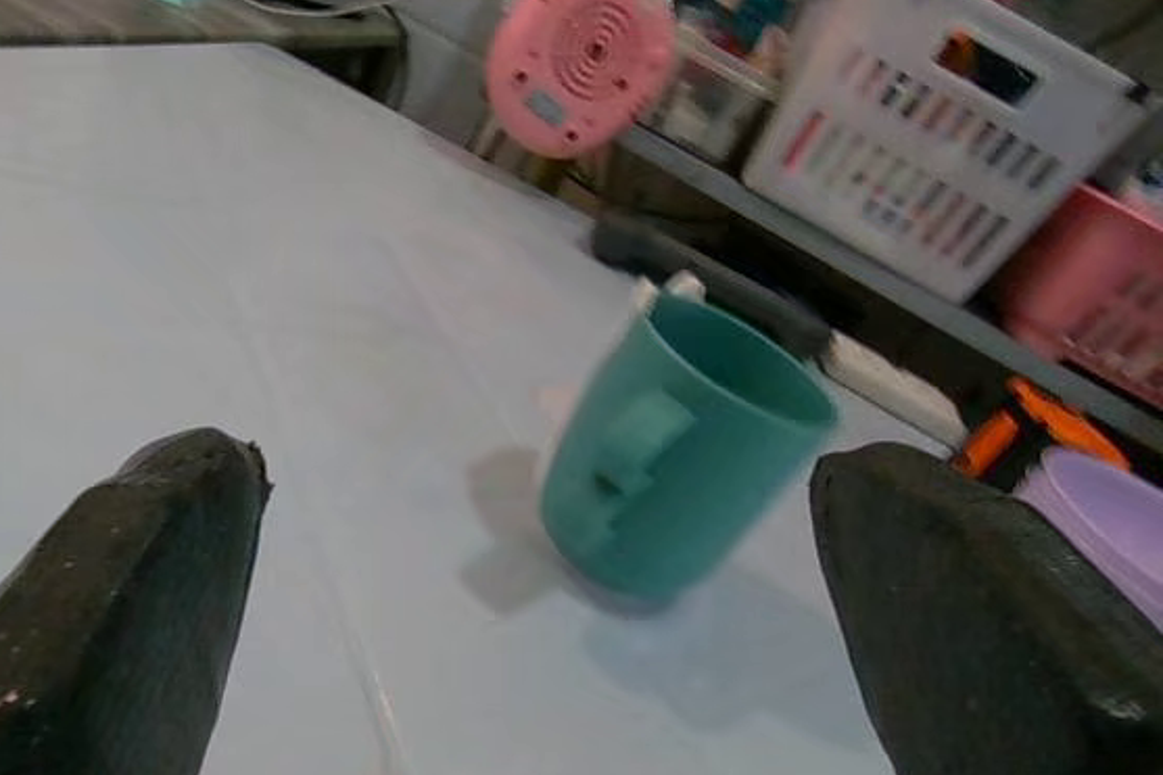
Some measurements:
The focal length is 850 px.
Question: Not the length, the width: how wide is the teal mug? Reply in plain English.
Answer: The real-world width of the teal mug is close to 7.1 centimeters.

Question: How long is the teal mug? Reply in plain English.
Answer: The overall length of the teal mug works out to 11.6 centimeters.

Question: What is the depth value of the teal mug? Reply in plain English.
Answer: Relative to the camera, the teal mug sits at a depth of 26.6 centimeters.

